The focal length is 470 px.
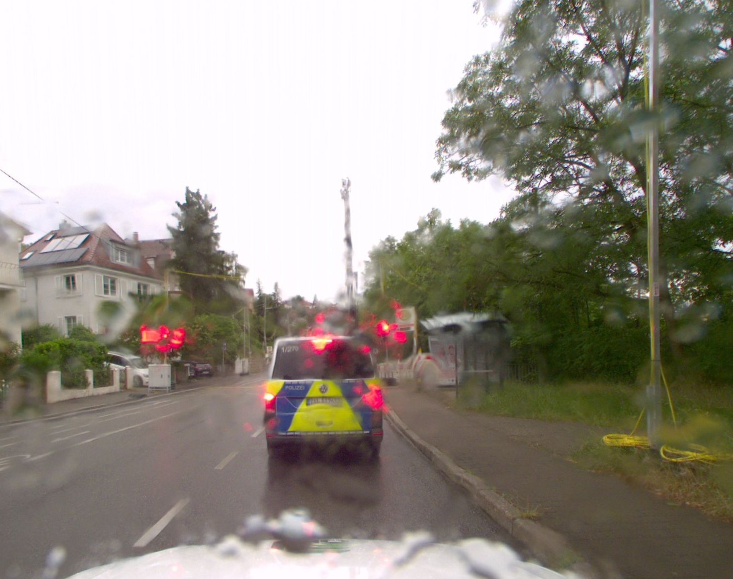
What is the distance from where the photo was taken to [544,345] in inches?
783

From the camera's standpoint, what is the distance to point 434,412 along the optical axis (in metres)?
12.2

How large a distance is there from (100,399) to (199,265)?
28.6m

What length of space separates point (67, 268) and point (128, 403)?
2140 centimetres

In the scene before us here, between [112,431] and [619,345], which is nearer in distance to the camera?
[112,431]

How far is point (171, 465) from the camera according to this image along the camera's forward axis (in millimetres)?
6481

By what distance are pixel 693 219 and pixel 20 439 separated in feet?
47.4

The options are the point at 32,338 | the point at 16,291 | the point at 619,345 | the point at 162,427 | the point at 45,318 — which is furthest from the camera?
the point at 45,318

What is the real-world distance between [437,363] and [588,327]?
5.40 meters

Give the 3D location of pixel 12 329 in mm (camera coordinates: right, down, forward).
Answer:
(-17962, 1902, 21814)

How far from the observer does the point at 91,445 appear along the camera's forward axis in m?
7.81

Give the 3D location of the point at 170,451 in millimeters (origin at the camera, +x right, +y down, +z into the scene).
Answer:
(-3387, 2746, 7527)

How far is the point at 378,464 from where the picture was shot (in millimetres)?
6784

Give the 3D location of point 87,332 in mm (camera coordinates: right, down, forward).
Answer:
(-18404, 2684, 29000)

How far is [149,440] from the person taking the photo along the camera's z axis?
853 centimetres

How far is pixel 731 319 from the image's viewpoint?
1220 centimetres

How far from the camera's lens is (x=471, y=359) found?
1935 centimetres

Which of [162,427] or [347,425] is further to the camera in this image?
[162,427]

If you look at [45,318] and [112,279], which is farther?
[112,279]

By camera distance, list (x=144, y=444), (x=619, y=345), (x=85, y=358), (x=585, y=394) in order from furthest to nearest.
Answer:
(x=85, y=358) > (x=619, y=345) > (x=585, y=394) > (x=144, y=444)

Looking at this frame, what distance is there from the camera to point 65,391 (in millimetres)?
16553

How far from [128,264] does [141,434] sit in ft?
106

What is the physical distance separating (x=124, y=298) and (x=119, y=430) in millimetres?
29634
